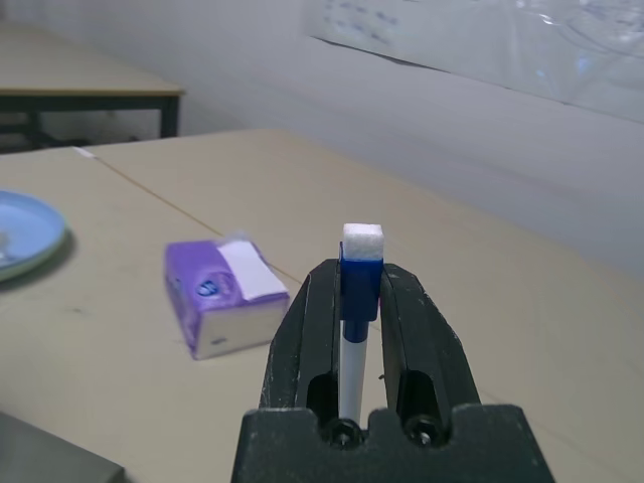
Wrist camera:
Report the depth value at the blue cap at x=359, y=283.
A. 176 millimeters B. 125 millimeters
B.

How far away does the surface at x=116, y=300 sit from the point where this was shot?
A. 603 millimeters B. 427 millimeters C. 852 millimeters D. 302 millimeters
B.

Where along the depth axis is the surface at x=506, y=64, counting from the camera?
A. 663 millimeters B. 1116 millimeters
B.

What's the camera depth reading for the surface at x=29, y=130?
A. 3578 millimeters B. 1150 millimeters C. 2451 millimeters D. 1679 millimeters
D.

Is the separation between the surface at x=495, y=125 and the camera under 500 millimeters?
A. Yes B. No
B.

